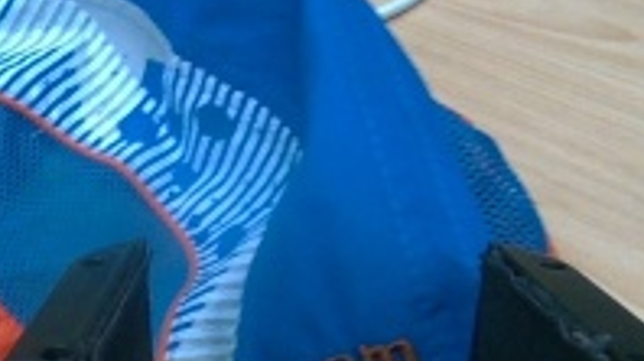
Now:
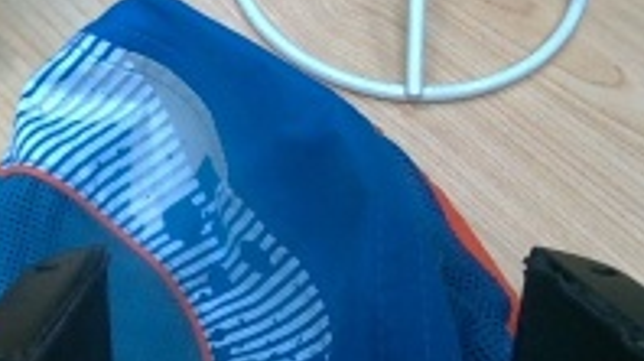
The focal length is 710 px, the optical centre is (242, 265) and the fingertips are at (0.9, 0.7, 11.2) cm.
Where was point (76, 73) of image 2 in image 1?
[12, 10]
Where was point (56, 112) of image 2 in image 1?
out of view
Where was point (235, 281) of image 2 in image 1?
[200, 167]
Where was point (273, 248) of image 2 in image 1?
[230, 98]
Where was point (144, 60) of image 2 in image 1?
out of view
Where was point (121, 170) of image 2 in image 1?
[71, 90]
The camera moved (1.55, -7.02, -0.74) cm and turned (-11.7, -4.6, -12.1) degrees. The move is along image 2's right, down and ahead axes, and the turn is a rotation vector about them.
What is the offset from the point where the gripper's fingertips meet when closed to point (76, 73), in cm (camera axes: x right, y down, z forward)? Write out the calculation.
Same point in image 1: (12, 10)
Lens distortion: small
Corrected for the turn = (12, 10) rotated by (11.7, 4.6, 12.1) degrees = (131, -203)
Shift in y = -203 - 73 = -276 px
Pixels from centre = -203 - 265 = -468 px
Depth = (focal length * move down - pixels from centre * move ahead) / shift = (710 * (-7.02) - (-468) * (-0.74)) / (-276) = (-4984.2 - 346.32) / (-276) = -5330.52 / (-276) = 19.3 cm
Right of the camera = (x - centre x) * depth / focal length = (76 - 242) * 19.3 / 710 = -4.5 cm
Down from the camera = (y - centre y) * depth / focal length = (73 - 265) * 19.3 / 710 = -5.2 cm
From the fingertips = (right, down, depth) - fingertips = (-4.5, -5.2, 19.3) - (0.9, 0.7, 11.2) = (-5.4, -5.9, 8.1) cm
Would the fingertips close on that exact spot? no
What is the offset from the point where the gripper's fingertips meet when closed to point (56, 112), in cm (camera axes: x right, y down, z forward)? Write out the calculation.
Same point in image 1: out of view, so can't triangulate
Estimated depth: about 19.4 cm
Right of the camera = (x - centre x) * depth / focal length = (56 - 242) * 19.4 / 710 = -5.1 cm
Down from the camera = (y - centre y) * depth / focal length = (112 - 265) * 19.4 / 710 = -4.2 cm
From the fingertips = (right, down, depth) - fingertips = (-5.1, -4.2, 19.4) - (0.9, 0.7, 11.2) = (-6.0, -4.9, 8.2) cm
Would the fingertips close on that exact spot? no
